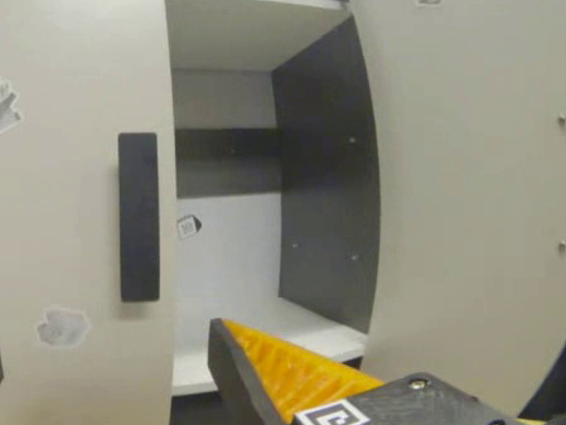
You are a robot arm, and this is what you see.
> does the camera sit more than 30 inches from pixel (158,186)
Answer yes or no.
no
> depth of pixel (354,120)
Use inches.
20.3 inches
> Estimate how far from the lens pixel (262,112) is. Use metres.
0.703 metres
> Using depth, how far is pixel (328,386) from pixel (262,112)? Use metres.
0.643 metres
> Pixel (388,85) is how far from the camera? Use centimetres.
43.1 centimetres
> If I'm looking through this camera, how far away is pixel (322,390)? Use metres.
0.115 metres
